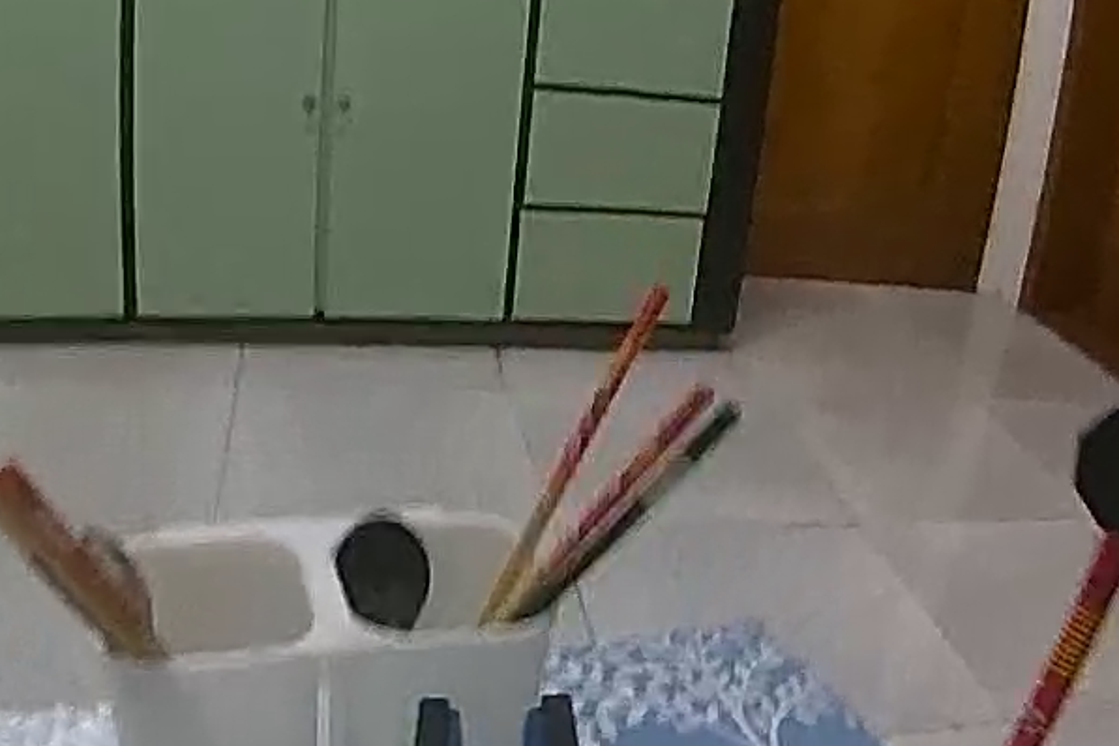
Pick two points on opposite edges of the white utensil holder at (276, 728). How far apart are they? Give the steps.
Physical size ≈ 14.1 cm
Edges: (114, 721), (539, 691)
Size in the image = √((539 - 114)² + (721 - 691)²) = 426 px
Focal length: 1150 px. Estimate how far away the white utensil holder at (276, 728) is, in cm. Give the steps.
Distance from the camera = focal length × physical size / size in the image = 1150 × 14.1 / 426 = 38.1 cm
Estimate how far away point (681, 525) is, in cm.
169.9
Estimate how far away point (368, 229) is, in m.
2.13
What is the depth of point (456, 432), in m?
1.92
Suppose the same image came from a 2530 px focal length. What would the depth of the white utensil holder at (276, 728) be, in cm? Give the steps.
Distance from the camera = focal length × physical size / size in the image = 2530 × 14.1 / 426 = 83.7 cm
